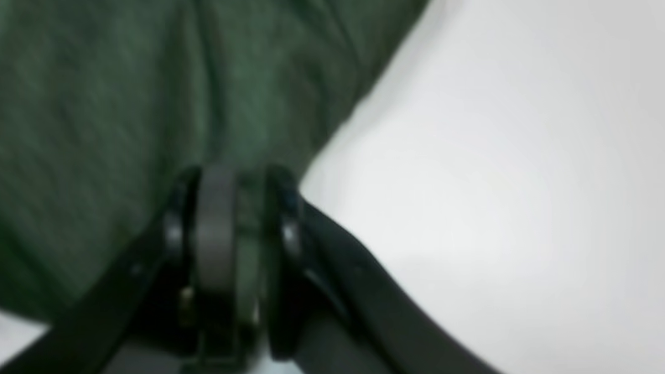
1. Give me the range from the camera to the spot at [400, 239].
Approximately 177 millimetres.
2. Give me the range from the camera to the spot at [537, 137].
Approximately 182 millimetres.
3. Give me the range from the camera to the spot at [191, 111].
Approximately 170 millimetres.
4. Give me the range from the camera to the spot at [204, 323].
Approximately 92 millimetres.
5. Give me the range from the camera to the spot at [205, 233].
Approximately 89 millimetres.
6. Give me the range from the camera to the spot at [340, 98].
Approximately 179 millimetres.
